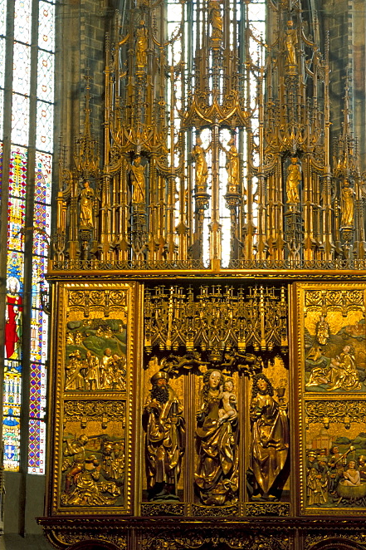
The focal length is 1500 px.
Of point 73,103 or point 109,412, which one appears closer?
point 109,412

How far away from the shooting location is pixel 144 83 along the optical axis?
872 inches

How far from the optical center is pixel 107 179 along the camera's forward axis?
21468mm

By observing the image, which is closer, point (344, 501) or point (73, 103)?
point (344, 501)

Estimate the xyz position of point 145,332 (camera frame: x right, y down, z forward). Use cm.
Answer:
(-52, 81, 2107)

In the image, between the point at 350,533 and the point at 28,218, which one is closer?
the point at 350,533

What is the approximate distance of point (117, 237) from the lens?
841 inches

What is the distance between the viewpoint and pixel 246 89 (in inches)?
920

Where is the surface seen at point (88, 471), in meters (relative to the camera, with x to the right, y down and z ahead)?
(-1.29, 2.68, 20.59)

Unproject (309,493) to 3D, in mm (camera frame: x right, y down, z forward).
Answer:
(1715, 2972, 20449)

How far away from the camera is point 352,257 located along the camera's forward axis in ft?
69.6

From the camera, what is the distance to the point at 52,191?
973 inches

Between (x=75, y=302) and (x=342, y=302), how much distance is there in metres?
3.74

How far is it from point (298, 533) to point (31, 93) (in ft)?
29.7

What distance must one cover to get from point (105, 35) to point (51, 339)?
224 inches

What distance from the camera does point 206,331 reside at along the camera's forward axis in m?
21.0

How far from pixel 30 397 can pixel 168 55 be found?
6680 millimetres

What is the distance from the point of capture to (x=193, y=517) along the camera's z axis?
20468 mm

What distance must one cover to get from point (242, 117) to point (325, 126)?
4.01 ft

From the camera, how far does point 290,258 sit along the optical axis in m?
21.2

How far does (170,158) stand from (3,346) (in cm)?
418
